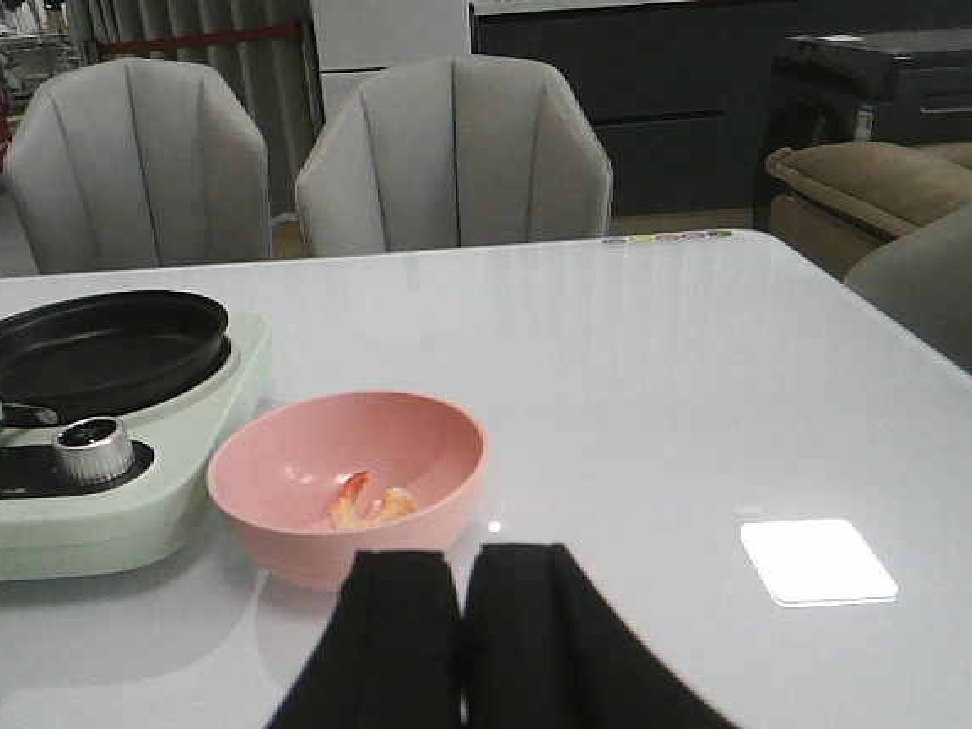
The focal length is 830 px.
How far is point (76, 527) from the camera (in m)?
0.365
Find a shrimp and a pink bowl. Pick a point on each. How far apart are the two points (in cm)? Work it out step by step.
Shrimp: pixel (397, 502), depth ≈ 42.9 cm
Pink bowl: pixel (275, 473), depth ≈ 43.3 cm
Difference across the image ≈ 6.5 cm
Depth difference = 43.3 - 42.9 = 0.4 cm
Total distance = √(difference across the image² + depth difference²) = √(6.5² + 0.4²) = 6.5 cm
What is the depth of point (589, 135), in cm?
121.1
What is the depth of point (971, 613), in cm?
35.7
